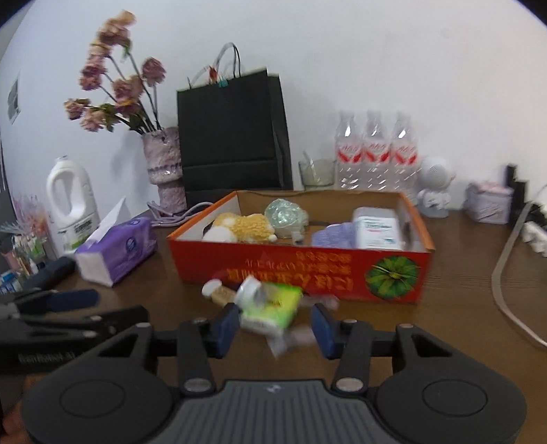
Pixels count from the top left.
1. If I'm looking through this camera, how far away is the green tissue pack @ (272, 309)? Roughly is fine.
about 26 cm
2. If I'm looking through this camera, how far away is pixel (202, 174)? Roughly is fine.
about 60 cm
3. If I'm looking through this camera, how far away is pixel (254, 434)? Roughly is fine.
about 4 cm
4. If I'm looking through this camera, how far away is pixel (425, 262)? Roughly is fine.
about 23 cm
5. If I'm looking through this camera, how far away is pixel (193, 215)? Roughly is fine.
about 59 cm
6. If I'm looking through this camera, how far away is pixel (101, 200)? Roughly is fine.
about 96 cm
